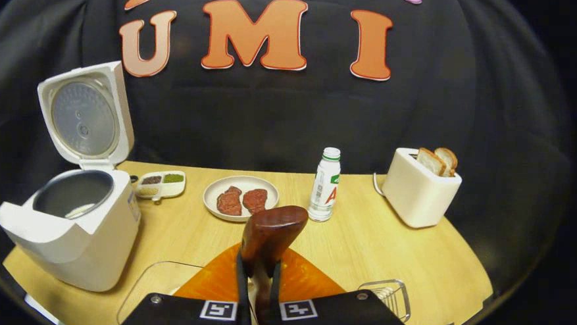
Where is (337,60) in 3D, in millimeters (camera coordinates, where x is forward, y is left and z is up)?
(643, -186, 397)

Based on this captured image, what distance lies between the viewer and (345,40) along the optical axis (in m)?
0.608

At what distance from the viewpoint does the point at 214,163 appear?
2.726 feet

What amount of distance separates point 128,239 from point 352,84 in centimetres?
82.3

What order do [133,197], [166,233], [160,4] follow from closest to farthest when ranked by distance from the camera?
[133,197], [166,233], [160,4]

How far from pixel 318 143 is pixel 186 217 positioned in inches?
21.25

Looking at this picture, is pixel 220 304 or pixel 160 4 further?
pixel 160 4

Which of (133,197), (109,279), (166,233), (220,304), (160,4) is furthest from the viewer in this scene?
(160,4)

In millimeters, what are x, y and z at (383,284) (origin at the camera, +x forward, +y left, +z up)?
(307, -193, -262)

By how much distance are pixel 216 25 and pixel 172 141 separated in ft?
1.831

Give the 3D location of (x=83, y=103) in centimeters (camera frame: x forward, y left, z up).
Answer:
(24.5, 39.4, 12.7)

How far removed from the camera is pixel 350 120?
29.28 inches

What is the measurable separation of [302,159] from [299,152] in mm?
35

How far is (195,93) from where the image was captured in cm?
68.9

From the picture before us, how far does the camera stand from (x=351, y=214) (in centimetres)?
53.2

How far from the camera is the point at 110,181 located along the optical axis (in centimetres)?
30.5

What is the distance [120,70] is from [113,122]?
12.0cm

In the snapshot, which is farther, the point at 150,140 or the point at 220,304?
the point at 150,140

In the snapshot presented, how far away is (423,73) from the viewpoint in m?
0.649

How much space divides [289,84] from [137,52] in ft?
2.165

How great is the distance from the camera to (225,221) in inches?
19.00

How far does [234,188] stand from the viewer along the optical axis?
0.603 m

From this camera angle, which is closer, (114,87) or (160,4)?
(114,87)
